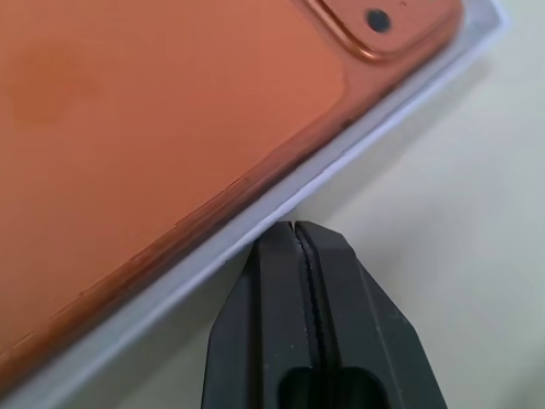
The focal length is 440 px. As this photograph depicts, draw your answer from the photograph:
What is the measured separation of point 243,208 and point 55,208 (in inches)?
1.32

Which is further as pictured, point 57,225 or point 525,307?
point 525,307

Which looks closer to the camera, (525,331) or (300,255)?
(300,255)

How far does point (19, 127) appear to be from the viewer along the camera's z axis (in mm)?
77

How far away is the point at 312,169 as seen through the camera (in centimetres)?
9.2

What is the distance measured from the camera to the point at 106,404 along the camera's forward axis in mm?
77

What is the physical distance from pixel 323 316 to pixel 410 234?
0.052 m

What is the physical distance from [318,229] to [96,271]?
0.039 m

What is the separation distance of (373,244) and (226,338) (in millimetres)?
54

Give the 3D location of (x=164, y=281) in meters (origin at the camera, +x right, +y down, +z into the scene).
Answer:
(-0.020, 0.014, 0.079)

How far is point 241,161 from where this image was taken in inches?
3.23

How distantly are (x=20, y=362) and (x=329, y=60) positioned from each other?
0.263 ft

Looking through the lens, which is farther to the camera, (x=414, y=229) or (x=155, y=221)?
(x=414, y=229)

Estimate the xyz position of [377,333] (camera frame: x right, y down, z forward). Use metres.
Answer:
(0.015, 0.018, 0.063)

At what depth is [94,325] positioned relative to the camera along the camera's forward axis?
0.072 metres

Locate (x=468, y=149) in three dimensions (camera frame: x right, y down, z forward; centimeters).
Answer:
(5.2, -1.5, 11.9)

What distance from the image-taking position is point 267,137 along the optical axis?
0.084m

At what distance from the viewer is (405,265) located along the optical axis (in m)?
0.105

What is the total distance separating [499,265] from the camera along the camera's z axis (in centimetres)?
11.1

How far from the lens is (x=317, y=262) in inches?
2.87
